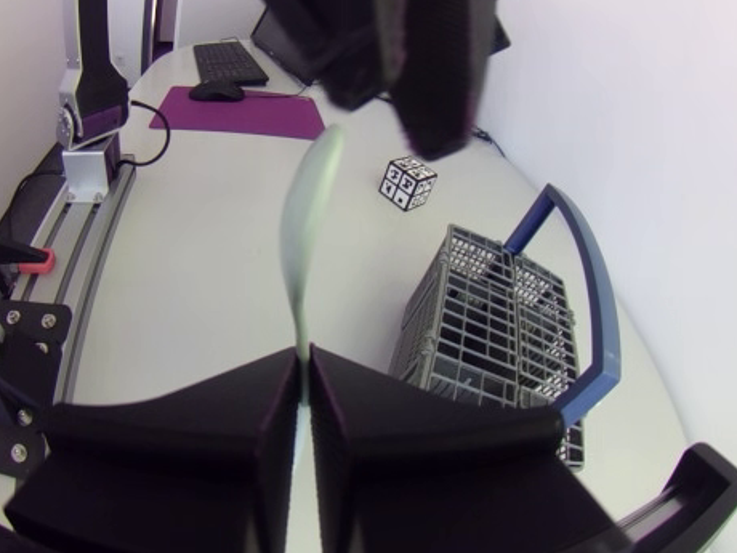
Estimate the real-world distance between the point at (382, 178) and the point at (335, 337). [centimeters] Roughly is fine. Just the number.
36
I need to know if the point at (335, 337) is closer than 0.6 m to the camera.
Yes.
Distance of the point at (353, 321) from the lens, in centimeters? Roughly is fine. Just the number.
39
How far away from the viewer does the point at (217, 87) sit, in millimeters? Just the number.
663
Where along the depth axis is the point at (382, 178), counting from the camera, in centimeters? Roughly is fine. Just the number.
63
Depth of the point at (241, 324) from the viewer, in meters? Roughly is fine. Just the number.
0.34
